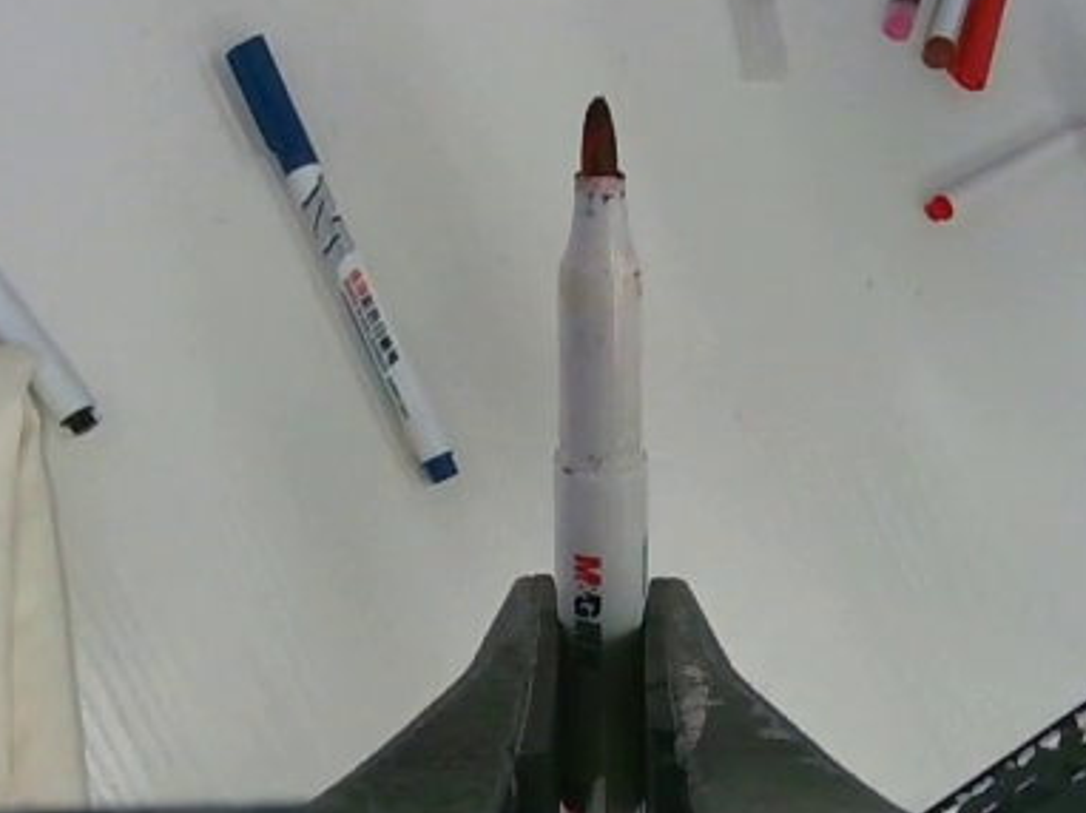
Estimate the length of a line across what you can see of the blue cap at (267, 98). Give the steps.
True span: about 3.8 cm
Opposite edges: (243, 45), (298, 166)
Span in pixels = sqrt((298 - 243)^2 + (166 - 45)^2) = 133 px
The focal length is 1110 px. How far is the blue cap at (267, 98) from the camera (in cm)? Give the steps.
Depth = focal length * true span / span in pixels = 1110 * 3.8 / 133 = 31.7 cm
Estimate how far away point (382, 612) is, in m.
0.324
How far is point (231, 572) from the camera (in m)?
0.311
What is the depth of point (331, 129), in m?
0.331
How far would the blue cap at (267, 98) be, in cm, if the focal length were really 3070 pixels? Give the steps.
Depth = focal length * true span / span in pixels = 3070 * 3.8 / 133 = 87.7 cm
